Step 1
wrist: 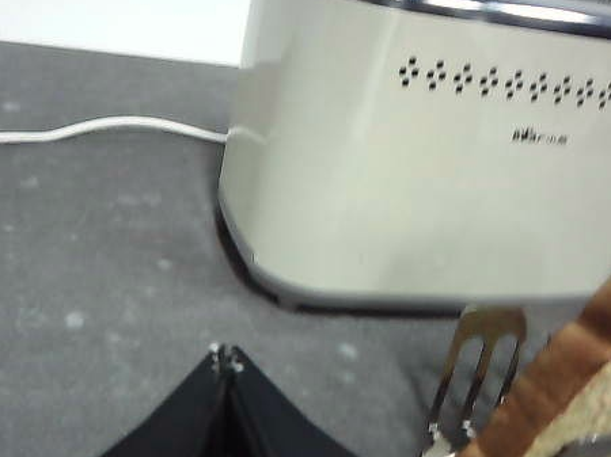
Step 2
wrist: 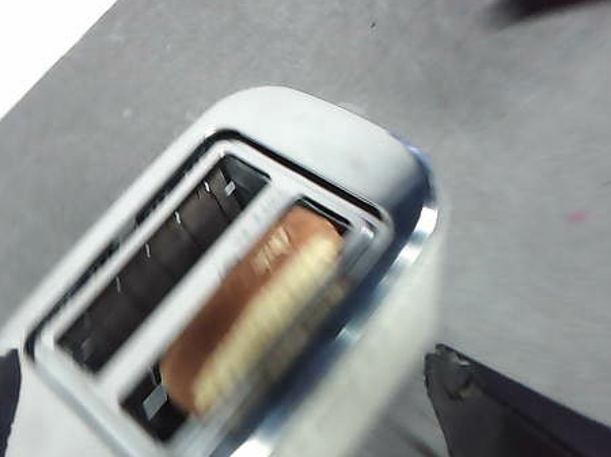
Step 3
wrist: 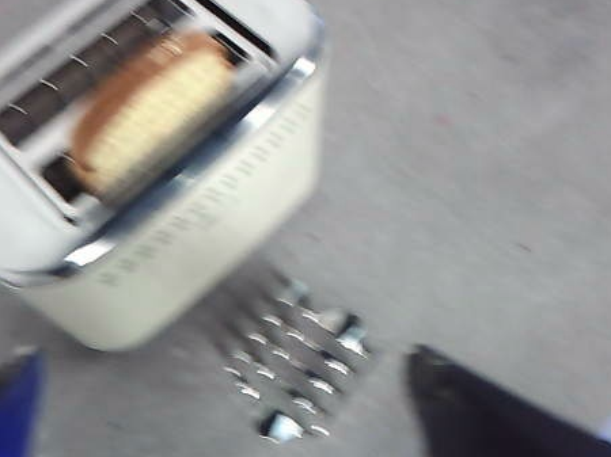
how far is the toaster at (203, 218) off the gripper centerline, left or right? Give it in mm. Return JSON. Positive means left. {"left_mm": 14}
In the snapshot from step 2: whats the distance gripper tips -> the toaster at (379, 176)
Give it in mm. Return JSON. {"result_mm": 198}
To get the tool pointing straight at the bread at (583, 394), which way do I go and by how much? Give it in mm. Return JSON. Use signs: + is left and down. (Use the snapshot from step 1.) {"left_mm": -103, "down_mm": 31}
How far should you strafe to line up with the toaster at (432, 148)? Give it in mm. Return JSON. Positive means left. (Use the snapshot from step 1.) {"left_mm": -97}
